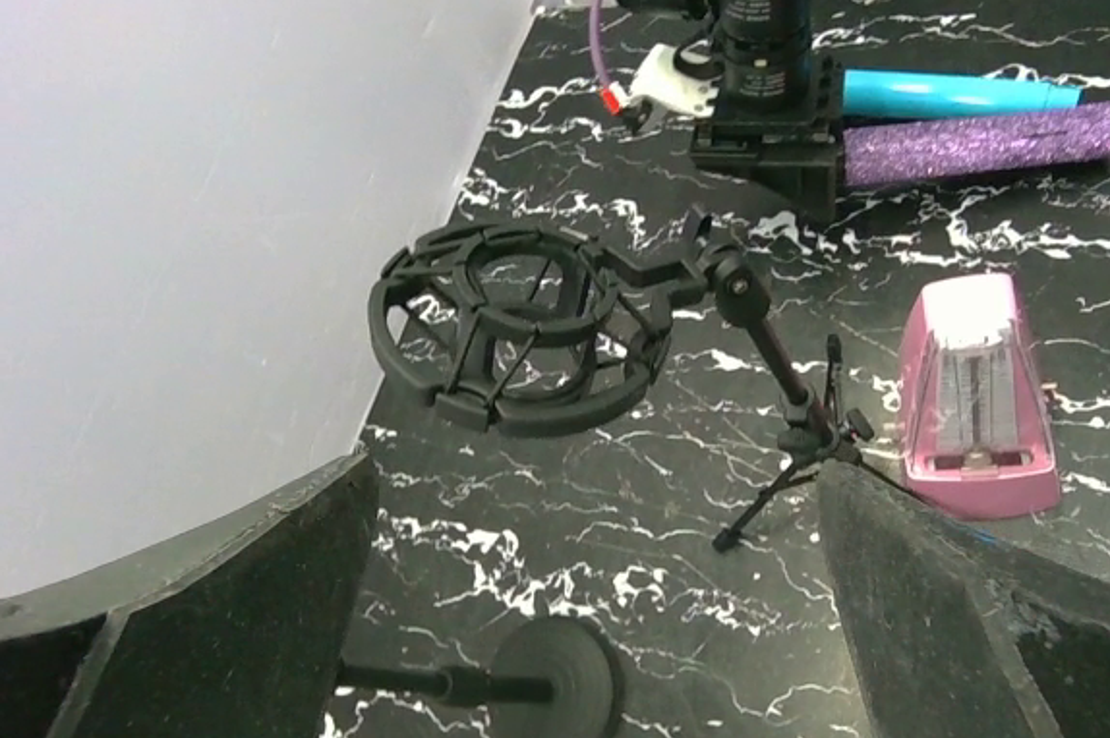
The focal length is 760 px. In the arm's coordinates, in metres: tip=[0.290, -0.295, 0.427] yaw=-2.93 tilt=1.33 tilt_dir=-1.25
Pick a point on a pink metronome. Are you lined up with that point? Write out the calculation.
Pink metronome: at (977, 441)
Where the gripper would land if lowered vertically: (856, 659)
Offset right in the image ≈ 0.090 m
Offset up in the image ≈ 0.100 m
Image right, in the arm's axes = (cos(yaw), sin(yaw)) = (cos(-2.93), sin(-2.93)) = (-0.978, -0.210)
Image up, in the arm's axes = (-sin(yaw), cos(yaw)) = (0.210, -0.978)
Move = offset right × image right + offset up × image up = 0.090 × (-0.978, -0.210) + 0.100 × (0.210, -0.978) = (-0.067, -0.117) m
New position = tip + move = (0.290, -0.295) + (-0.067, -0.117) = (0.223, -0.412) m
Distance to move = √((-0.067)² + (-0.117)²) = 0.135 m
Lined up (within 0.02 m)? 0.135 ≥ 0.02, so no
